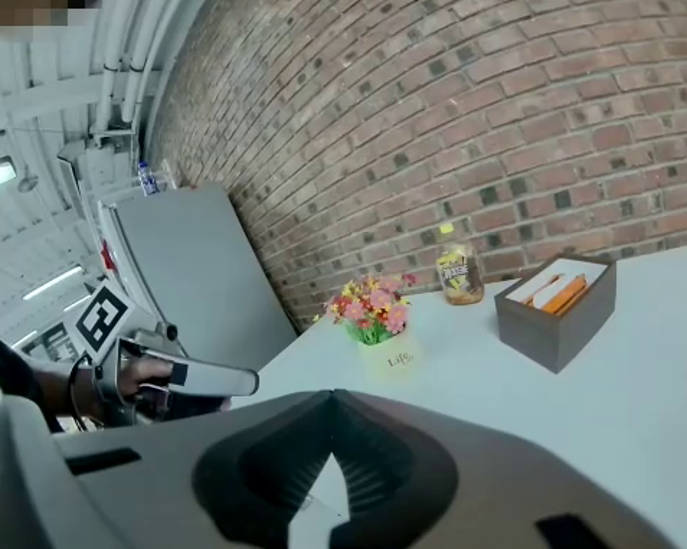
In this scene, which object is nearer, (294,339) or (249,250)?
(249,250)

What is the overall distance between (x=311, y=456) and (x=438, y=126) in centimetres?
66.8

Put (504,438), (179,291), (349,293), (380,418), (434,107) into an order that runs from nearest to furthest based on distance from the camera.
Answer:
(504,438), (380,418), (349,293), (434,107), (179,291)

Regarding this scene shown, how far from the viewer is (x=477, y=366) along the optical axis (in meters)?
0.320

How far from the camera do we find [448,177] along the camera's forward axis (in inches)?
20.64

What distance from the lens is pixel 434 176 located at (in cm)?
54.3

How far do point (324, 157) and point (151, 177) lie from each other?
0.795 m

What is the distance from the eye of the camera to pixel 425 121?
0.491m

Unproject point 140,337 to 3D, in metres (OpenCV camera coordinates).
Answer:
(-0.187, 0.056, 0.151)

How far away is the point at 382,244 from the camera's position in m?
0.711

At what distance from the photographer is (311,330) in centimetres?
78.4

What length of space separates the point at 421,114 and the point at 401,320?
1.755ft

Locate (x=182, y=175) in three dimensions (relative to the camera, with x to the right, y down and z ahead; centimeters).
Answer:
(-114.3, -72.3, 127.2)

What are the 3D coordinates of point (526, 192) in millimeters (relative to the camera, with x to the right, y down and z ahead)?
(449, -207, 431)

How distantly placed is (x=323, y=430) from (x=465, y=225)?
608 millimetres

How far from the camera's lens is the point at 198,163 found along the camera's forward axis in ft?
3.635

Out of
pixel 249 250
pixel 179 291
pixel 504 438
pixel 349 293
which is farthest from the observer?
pixel 249 250

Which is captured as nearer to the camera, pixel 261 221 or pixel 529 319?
pixel 529 319

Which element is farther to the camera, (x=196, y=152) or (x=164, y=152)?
(x=164, y=152)

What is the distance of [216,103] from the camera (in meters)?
0.836

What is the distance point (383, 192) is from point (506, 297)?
0.460 meters

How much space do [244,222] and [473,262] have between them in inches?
41.32

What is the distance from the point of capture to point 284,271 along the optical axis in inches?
41.14
